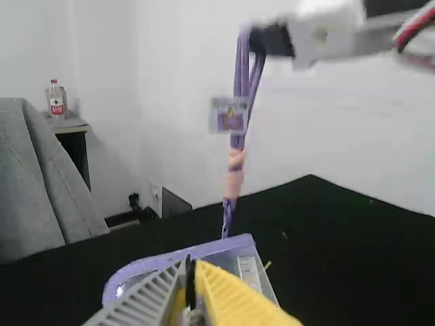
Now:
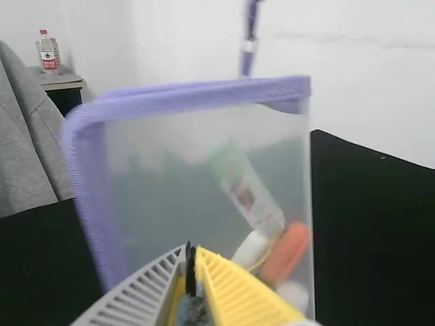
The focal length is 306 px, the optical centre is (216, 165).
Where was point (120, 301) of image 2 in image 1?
on the gripper
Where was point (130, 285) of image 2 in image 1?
on the gripper
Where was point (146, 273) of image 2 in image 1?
on the gripper
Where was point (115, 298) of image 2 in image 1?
on the gripper
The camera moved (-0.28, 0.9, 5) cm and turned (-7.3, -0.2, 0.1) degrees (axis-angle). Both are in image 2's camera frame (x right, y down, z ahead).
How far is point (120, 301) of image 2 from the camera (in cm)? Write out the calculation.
In image 1: it moves with the camera, so can't triangulate
Depth by eye: about 8.6 cm
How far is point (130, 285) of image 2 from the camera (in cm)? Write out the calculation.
In image 1: it moves with the camera, so can't triangulate
Depth by eye: about 9.3 cm
